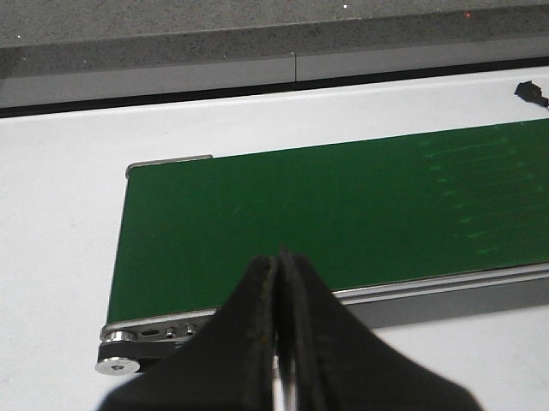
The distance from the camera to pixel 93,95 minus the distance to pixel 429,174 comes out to 19 cm.
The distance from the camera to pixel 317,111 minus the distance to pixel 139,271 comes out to 23 cm.
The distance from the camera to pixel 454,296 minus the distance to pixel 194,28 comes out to -14 cm.
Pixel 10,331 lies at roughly 36 cm from the camera.
